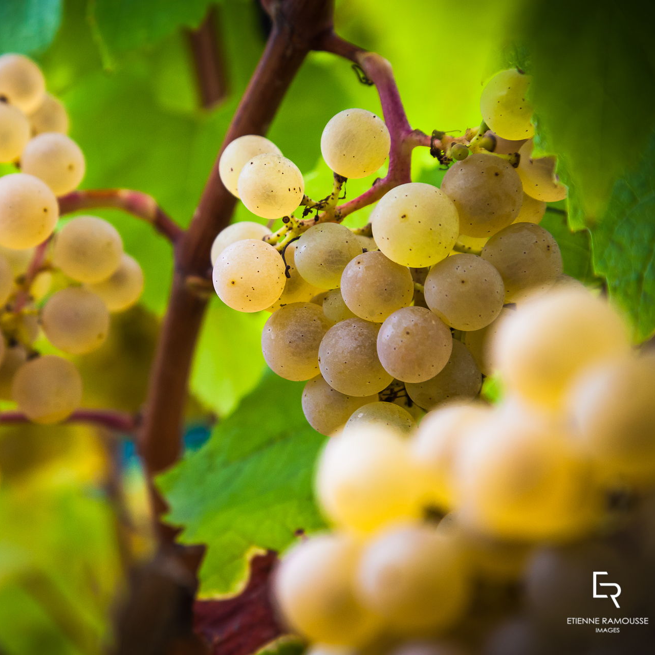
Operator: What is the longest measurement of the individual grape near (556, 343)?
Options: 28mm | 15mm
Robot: 15mm
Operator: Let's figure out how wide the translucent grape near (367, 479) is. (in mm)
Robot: 13mm.
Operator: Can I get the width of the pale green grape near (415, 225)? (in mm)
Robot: 14mm.
